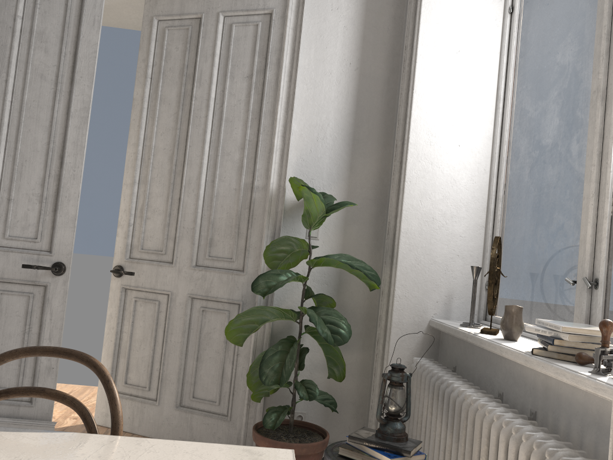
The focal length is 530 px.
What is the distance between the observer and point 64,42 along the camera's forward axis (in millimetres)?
3107

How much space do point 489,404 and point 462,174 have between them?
4.52 feet

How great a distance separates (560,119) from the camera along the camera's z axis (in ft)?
7.51

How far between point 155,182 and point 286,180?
916 mm

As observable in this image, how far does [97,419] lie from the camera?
3.39 m

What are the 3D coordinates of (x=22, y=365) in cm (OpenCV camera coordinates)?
(-161, 74, 301)

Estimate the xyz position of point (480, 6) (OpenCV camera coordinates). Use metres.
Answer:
(0.95, -1.24, 2.89)

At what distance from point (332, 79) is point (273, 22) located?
1.65ft

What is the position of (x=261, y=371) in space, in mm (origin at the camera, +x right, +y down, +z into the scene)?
(-216, 656, 2541)

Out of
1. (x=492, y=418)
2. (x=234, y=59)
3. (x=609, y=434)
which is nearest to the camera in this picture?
(x=609, y=434)

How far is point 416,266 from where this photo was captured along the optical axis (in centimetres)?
280

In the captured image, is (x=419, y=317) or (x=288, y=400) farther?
(x=288, y=400)

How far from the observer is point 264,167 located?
3154 millimetres

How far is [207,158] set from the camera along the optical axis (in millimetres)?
3305

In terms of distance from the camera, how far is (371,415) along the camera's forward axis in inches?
112

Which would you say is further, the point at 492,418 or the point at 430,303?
the point at 430,303

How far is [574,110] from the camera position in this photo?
218 centimetres

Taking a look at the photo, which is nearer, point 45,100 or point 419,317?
point 419,317

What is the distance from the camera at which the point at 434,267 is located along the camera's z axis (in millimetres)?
2806

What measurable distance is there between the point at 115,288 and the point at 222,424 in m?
1.11

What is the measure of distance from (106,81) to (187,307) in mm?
41492

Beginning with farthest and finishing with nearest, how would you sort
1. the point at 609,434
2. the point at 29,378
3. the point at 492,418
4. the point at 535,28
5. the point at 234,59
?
the point at 234,59 > the point at 29,378 > the point at 535,28 > the point at 492,418 > the point at 609,434

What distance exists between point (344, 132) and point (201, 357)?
1.60 meters
